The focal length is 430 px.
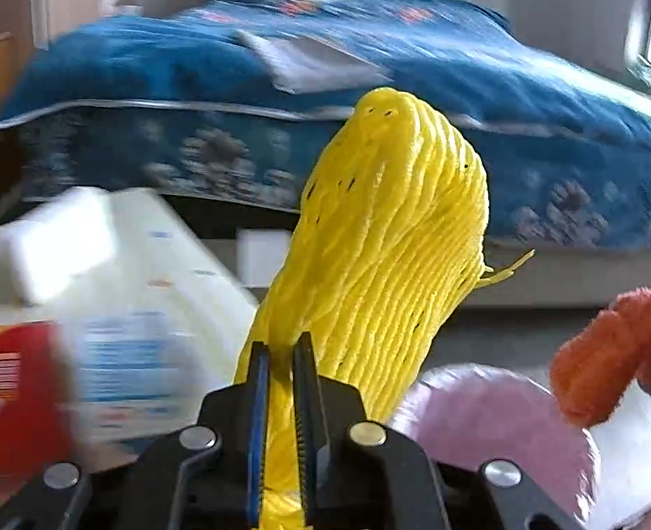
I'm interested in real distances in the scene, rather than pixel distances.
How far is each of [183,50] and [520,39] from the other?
2.447 metres

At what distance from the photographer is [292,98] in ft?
1.692

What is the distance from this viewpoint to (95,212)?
341 millimetres

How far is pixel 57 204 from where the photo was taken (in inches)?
12.38

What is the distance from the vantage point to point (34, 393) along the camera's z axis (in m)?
0.205

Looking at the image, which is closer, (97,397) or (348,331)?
(348,331)

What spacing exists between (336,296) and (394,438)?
0.055m

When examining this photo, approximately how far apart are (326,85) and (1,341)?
45.2 cm

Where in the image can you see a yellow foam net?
[385, 254]

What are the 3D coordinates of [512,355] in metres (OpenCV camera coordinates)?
(0.428, 0.205, 0.909)

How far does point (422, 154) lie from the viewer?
12.7cm

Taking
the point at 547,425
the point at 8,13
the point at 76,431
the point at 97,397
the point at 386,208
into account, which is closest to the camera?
the point at 386,208

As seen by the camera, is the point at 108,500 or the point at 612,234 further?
the point at 612,234

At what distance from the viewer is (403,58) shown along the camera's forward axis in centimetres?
57.0

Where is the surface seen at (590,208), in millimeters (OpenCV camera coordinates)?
(476, -95, 666)

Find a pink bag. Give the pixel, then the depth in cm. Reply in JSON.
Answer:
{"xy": [491, 430], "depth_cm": 53.0}

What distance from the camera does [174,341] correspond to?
0.257 metres

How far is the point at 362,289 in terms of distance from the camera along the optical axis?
0.128 m

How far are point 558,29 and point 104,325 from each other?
2973 millimetres
